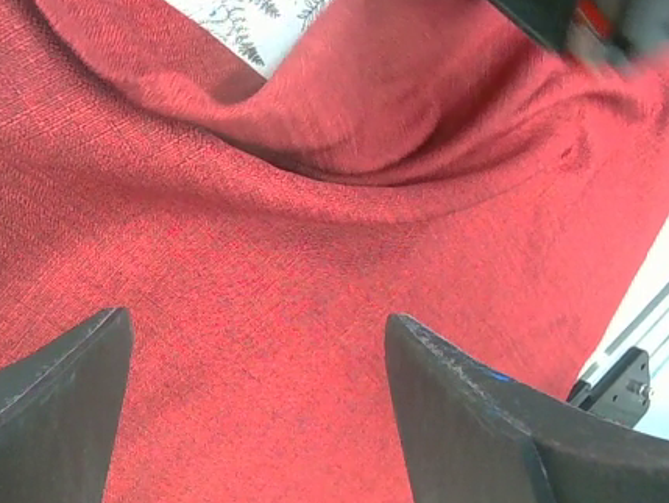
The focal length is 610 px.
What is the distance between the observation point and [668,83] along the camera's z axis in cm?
41.4

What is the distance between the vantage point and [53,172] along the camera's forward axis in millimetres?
188

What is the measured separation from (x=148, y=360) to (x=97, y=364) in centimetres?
11.7

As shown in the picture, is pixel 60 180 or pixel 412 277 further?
pixel 412 277

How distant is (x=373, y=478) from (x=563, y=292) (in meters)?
0.18

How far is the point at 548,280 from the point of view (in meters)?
0.40

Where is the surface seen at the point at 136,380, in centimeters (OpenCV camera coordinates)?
(-7.6, 5.0, 22.9)

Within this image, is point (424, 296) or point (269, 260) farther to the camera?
point (424, 296)

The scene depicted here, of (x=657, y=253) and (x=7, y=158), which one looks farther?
(x=657, y=253)

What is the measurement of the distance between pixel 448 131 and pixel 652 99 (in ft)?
0.64

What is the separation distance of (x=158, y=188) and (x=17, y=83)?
0.183 ft

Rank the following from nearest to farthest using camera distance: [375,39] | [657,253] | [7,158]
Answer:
1. [7,158]
2. [375,39]
3. [657,253]

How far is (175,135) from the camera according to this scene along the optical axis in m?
0.20

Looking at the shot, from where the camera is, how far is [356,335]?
30.1cm

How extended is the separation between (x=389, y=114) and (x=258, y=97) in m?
0.06

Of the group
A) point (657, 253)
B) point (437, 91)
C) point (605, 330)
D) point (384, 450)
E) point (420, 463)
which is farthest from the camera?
point (657, 253)

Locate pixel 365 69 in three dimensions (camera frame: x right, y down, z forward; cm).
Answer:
(1.2, -7.0, 24.0)

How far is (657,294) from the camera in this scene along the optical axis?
51.9 centimetres

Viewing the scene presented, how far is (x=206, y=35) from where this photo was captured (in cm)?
21.5

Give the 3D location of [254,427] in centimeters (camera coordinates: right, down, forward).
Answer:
(-3.6, 8.0, 27.5)

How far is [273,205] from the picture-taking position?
0.23 m

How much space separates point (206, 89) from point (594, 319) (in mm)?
340

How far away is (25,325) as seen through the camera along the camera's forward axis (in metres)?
0.20
